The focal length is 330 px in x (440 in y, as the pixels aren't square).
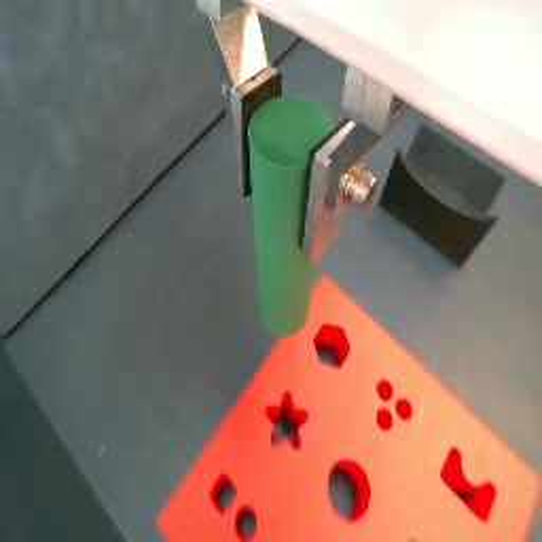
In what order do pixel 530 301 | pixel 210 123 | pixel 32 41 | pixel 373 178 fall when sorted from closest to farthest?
pixel 373 178 → pixel 32 41 → pixel 530 301 → pixel 210 123

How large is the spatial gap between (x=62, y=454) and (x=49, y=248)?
0.578 ft

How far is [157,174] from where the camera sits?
0.450m

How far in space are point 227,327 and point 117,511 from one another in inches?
6.71

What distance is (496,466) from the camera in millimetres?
279

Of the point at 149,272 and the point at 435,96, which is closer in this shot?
the point at 435,96

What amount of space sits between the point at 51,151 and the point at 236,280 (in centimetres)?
24.1

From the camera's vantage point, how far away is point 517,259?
415 mm

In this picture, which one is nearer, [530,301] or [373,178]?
[373,178]

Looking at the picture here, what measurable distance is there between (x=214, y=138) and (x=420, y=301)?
1.068 ft

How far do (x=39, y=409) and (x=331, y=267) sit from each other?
0.341m

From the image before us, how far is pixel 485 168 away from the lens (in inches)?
16.68

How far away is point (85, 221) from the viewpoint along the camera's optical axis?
0.405 meters

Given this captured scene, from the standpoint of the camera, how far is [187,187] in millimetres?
454

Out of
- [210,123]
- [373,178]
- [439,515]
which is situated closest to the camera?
[373,178]

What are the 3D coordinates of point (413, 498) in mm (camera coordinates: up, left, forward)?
(-139, -123, 270)

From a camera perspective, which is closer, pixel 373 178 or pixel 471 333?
pixel 373 178

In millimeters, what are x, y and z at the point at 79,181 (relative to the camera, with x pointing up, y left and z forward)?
(84, 224, 398)

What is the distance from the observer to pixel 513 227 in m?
0.433

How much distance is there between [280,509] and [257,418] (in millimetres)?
57

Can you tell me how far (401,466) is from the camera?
27.9 cm

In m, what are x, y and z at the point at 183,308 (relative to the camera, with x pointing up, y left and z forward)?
(-0.030, 0.095, 0.387)

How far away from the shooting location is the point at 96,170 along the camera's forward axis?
407mm
